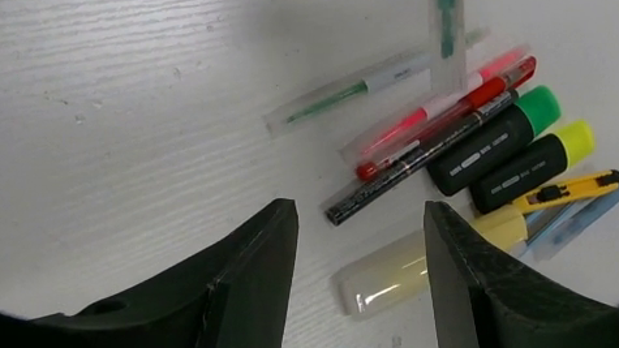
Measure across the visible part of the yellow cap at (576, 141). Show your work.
True size ≈ 2.3 cm
Endpoints: (569, 126), (583, 156)
Size in the image = sqrt((583 - 569)^2 + (156 - 126)^2) = 33 px
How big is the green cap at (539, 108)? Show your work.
True size ≈ 2.5 cm
Endpoints: (529, 91), (549, 124)
Size in the image = sqrt((549 - 529)^2 + (124 - 91)^2) = 39 px
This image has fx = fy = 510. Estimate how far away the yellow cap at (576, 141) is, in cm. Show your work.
Depth = focal length * true size / size in the image = 510 * 2.3 / 33 = 35.5 cm
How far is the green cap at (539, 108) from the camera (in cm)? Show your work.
Depth = focal length * true size / size in the image = 510 * 2.5 / 39 = 32.7 cm
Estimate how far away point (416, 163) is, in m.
0.27
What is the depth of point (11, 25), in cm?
18.5
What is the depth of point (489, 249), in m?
0.10
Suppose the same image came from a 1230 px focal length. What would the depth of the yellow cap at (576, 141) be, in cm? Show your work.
Depth = focal length * true size / size in the image = 1230 * 2.3 / 33 = 85.7 cm
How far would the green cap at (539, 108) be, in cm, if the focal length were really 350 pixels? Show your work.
Depth = focal length * true size / size in the image = 350 * 2.5 / 39 = 22.4 cm
